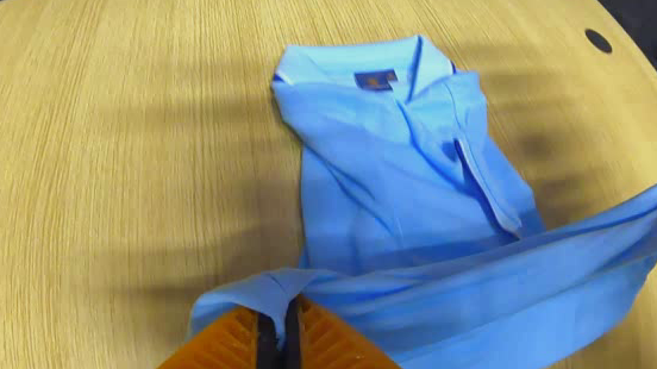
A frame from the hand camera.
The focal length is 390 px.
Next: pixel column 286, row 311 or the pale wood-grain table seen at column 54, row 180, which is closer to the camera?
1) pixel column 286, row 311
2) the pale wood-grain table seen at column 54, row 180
1)
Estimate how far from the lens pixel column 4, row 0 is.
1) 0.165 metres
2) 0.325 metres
2)
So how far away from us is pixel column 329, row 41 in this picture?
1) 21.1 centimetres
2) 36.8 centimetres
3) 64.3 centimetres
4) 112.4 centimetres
2)
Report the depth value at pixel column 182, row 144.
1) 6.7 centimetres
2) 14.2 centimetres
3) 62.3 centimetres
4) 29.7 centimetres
4)
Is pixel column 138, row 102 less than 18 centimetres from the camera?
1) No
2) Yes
1)
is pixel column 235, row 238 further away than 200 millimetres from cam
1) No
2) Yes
2)
